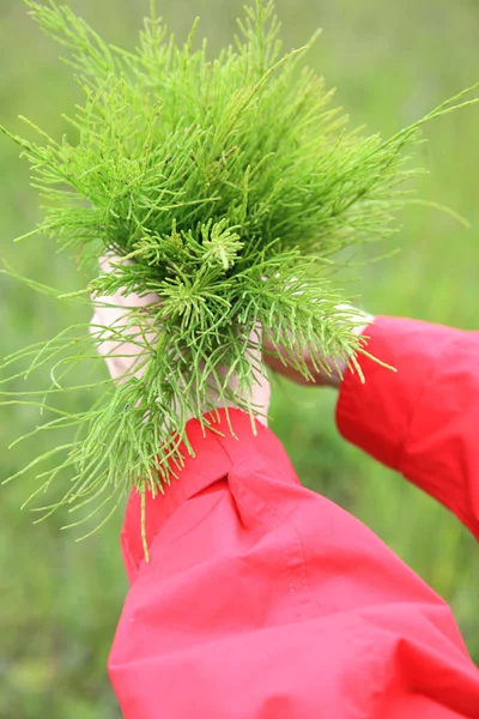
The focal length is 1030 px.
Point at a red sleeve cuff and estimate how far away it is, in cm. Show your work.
Position in the image: (389, 388)
Edges: (362, 448), (418, 321)
Apparent span = √((418 − 362)² + (448 − 321)²) = 139 px
Physical span ≈ 11.5 cm
Distance from the camera = focal length × physical span ÷ apparent span = 1030 × 11.5 ÷ 139 = 85.2 cm
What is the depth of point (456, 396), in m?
0.806
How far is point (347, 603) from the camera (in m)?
0.663
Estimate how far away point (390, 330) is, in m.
0.864
